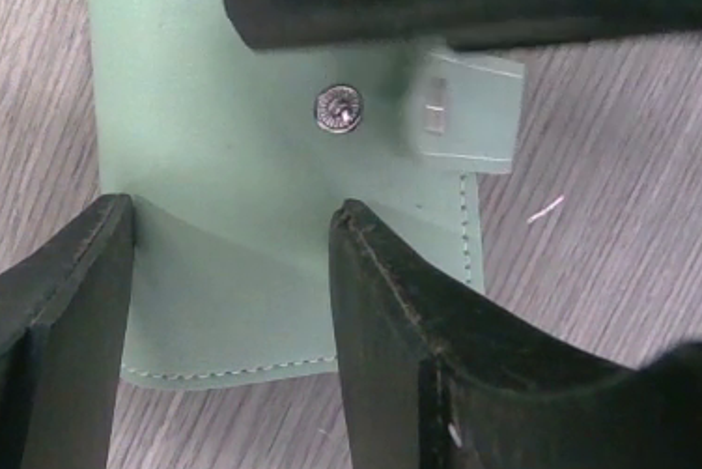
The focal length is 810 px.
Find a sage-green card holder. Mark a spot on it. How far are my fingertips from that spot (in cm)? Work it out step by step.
Where the fingertips would meet: at (226, 216), depth: about 14.9 cm
Sage-green card holder: at (238, 174), depth: about 14.6 cm
Ahead = object depth - fingertip depth = 14.6 - 14.9 = -0.3 cm
Right of the fingertips: about 0.2 cm
Down from the fingertips: about -0.8 cm
Straight-line distance = sqrt(ahead^2 + right^2 + down^2) = sqrt((-0.3)^2 + 0.2^2 + (-0.8)^2) = 0.9 cm
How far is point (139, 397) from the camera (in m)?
0.18
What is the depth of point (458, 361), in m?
0.07
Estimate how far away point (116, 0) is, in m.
0.14
